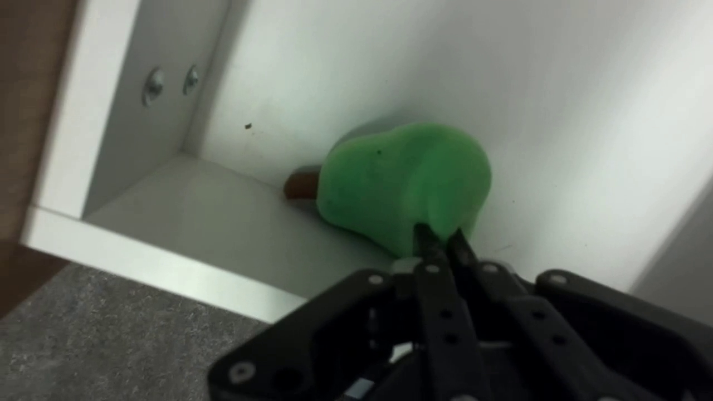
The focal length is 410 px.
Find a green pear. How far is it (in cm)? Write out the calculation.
Position in the image: (390, 181)
Edge pixels: (319, 213), (490, 169)
Size in the image = √((490 − 319)² + (213 − 169)²) = 177 px
Real size ≈ 7.9 cm
Distance = focal length × real size ÷ size in the image = 410 × 7.9 ÷ 177 = 18.3 cm
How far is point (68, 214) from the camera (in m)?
0.123
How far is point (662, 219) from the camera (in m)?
0.243
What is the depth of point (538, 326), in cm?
9.3
